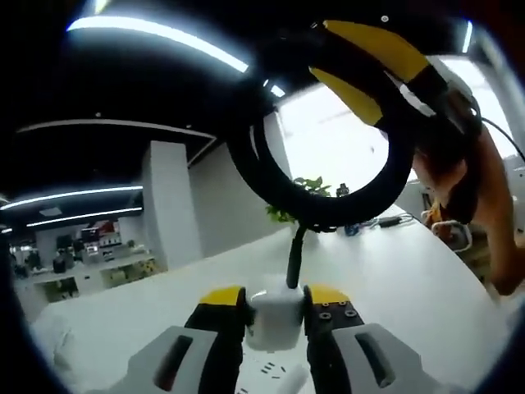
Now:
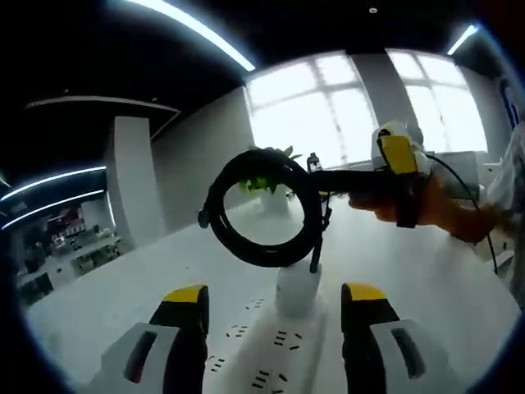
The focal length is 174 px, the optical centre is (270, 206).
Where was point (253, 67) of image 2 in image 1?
[283, 93]
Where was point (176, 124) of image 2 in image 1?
[213, 150]
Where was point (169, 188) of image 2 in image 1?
[206, 212]
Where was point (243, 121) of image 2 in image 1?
[277, 147]
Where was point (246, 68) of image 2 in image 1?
[276, 94]
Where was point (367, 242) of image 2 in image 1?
[381, 298]
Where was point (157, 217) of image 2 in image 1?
[193, 239]
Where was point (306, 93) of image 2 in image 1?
[337, 115]
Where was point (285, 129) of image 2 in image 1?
[319, 154]
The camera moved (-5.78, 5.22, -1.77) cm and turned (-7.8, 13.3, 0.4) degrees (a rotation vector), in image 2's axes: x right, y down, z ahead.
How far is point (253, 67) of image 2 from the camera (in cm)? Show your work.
In image 1: (283, 93)
Lens distortion: too large to triangulate
Depth by eye ~ 184.6 cm
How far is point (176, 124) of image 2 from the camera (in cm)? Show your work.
In image 1: (213, 150)
Lens distortion: too large to triangulate
Depth by eye ~ 265.4 cm
